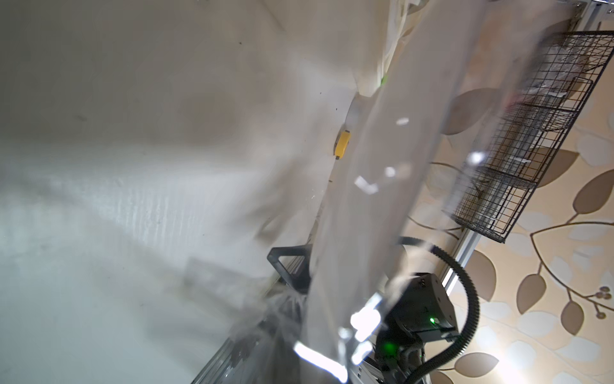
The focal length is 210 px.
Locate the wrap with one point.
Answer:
(365, 199)

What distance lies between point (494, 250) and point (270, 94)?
0.70 m

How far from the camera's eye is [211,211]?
6.46 inches

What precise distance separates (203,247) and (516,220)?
70.0 centimetres

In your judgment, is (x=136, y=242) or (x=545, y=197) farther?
(x=545, y=197)

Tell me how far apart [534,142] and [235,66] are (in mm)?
678

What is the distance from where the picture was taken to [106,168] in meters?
0.09

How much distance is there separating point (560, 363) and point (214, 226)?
923 mm

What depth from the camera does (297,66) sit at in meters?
0.20

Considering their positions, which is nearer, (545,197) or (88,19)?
(88,19)

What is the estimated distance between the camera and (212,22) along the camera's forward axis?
10.8 centimetres

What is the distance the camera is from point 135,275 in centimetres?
12.1

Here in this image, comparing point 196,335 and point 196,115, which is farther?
point 196,335

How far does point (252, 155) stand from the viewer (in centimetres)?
18.8

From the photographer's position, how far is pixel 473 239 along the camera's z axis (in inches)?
22.05

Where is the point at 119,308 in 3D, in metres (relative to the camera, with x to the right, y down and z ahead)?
(-0.105, 0.061, 0.119)

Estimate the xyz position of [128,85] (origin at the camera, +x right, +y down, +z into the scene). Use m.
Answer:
(-0.070, -0.039, 0.085)

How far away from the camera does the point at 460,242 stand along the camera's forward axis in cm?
57.9
